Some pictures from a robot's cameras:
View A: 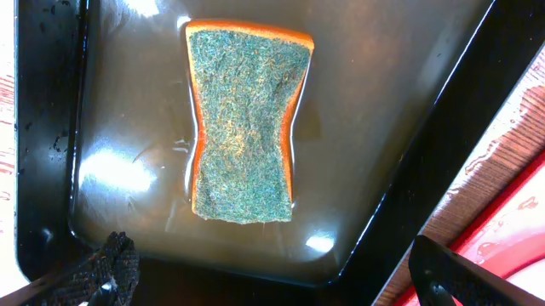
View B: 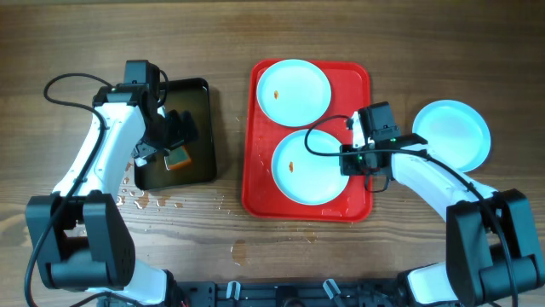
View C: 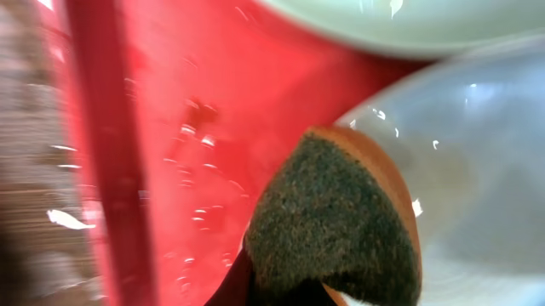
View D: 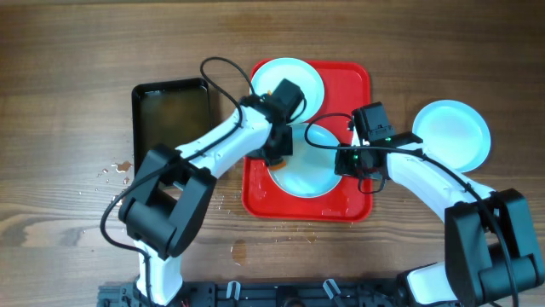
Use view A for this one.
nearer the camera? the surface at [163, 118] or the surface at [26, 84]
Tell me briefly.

The surface at [26, 84], it seems.

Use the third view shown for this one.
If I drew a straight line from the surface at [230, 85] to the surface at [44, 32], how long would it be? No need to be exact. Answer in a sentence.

It's about 2 in.

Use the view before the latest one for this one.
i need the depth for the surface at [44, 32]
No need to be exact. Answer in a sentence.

It's 3 in away.

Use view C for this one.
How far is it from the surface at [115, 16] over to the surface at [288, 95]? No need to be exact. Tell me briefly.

Looks like 2 in.

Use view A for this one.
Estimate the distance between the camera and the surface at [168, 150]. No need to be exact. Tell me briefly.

Somewhere near 6 in.

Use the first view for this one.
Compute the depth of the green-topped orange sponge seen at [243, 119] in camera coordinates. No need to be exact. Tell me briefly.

5 in or so.

